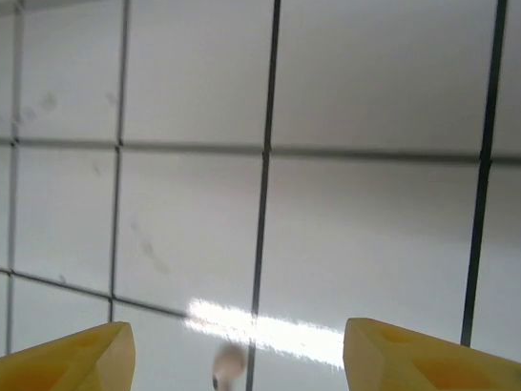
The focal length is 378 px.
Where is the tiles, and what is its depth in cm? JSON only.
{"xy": [364, 82], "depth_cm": 18.0}
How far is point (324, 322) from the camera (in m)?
0.192
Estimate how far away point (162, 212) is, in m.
0.229
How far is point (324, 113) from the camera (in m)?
0.188
